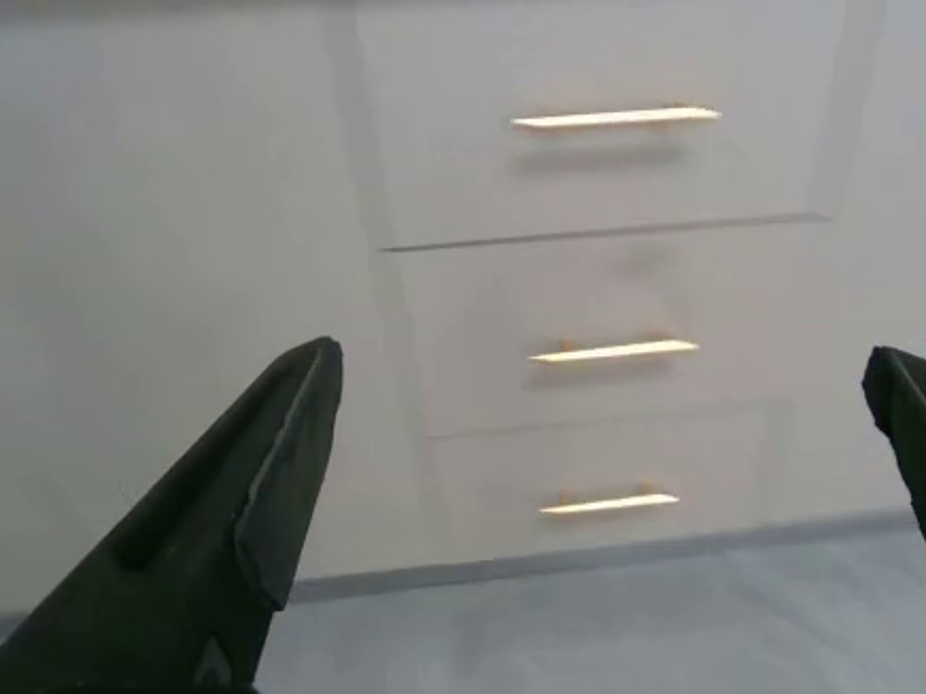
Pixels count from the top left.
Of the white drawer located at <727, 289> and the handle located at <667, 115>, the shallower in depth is the handle.
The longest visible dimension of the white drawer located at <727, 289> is 415 mm.
